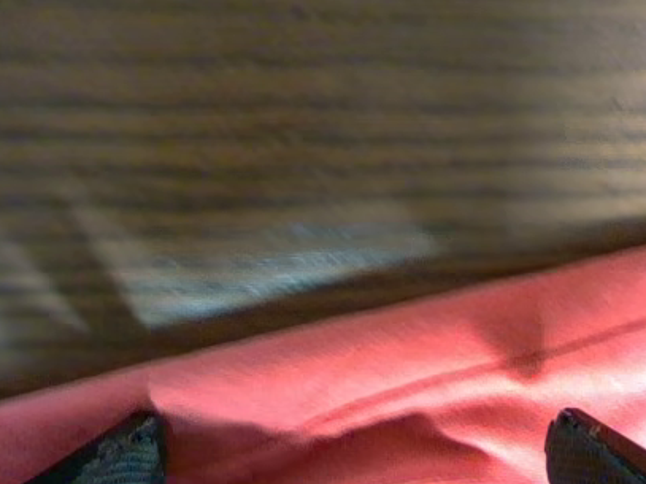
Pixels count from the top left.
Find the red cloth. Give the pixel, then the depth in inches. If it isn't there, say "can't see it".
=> <483, 397>, 4.3 inches
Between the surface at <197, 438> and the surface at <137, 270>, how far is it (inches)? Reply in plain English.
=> approx 1.4 inches
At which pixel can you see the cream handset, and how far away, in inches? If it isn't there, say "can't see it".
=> can't see it
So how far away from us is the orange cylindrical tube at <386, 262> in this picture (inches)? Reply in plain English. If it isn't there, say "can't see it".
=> can't see it
